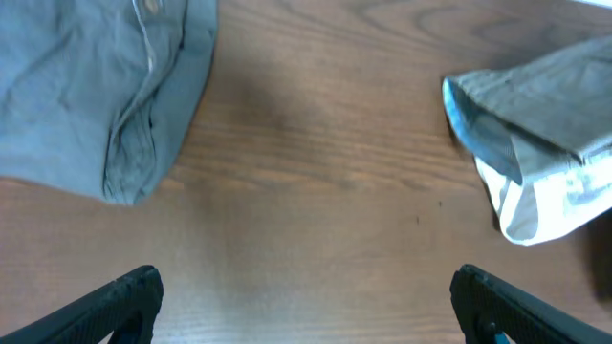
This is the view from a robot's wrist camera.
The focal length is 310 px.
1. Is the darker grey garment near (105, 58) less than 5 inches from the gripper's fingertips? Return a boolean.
false
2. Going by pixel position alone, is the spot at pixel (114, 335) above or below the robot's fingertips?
below
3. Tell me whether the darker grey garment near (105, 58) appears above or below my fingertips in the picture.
above
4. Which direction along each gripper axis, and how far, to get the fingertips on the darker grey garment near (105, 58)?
left 7.1 inches, then up 1.7 inches, then forward 8.7 inches
